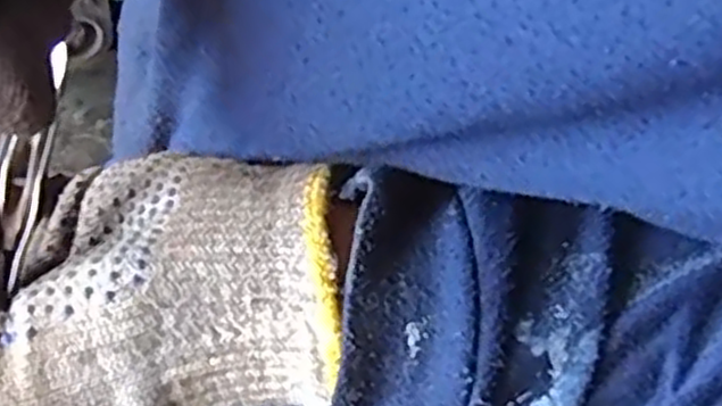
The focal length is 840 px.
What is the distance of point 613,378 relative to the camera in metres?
0.22

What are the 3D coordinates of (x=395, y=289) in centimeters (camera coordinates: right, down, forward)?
(0.8, 2.1, 21.2)

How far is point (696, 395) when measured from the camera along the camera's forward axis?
217 millimetres

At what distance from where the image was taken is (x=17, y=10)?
173mm

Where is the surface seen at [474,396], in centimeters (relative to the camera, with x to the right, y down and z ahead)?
(2.6, 4.5, 20.8)

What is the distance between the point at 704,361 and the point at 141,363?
0.14 m

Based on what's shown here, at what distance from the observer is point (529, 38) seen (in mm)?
157

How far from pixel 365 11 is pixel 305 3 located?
0.02 meters

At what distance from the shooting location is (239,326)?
0.671 ft

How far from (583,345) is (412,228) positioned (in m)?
0.05

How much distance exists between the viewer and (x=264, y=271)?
0.21m

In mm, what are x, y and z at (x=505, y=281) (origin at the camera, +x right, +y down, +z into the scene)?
(35, 19, 213)

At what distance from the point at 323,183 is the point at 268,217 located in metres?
0.02

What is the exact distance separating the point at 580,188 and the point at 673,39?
5.8cm

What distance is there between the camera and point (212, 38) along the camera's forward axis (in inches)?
8.63

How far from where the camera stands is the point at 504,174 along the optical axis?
0.21 m

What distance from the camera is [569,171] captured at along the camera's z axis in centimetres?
19.6
